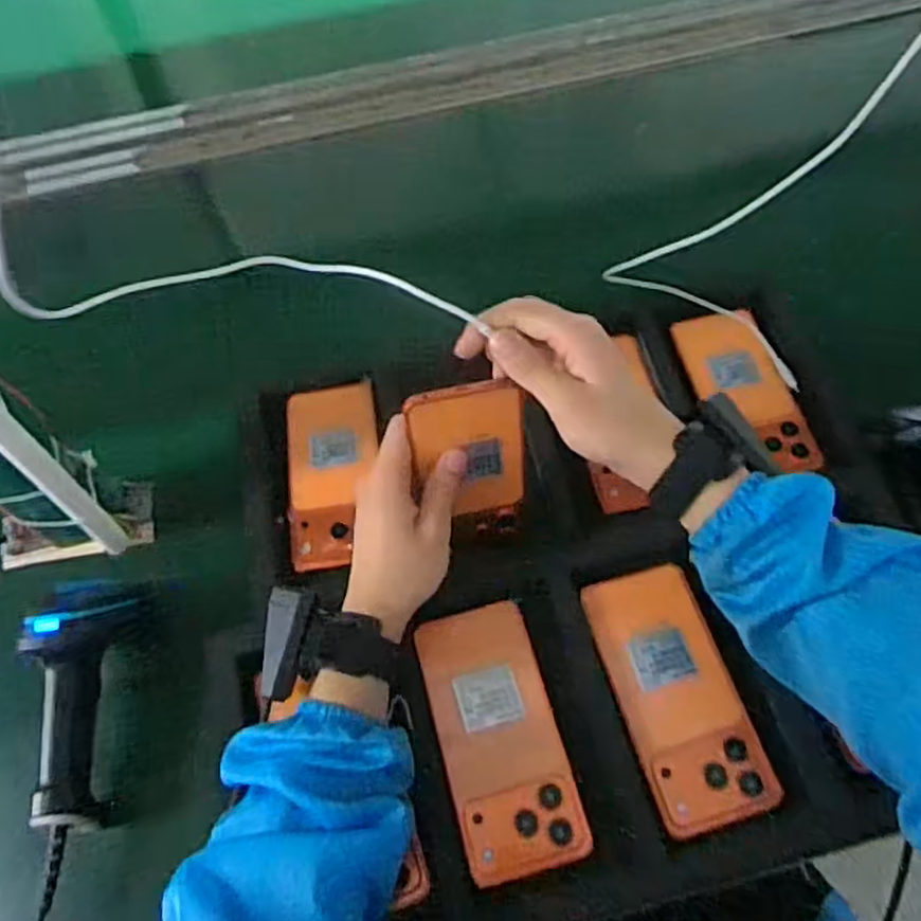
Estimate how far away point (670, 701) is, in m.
0.48
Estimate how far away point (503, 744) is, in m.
0.48
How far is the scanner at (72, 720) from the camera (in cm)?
52.2
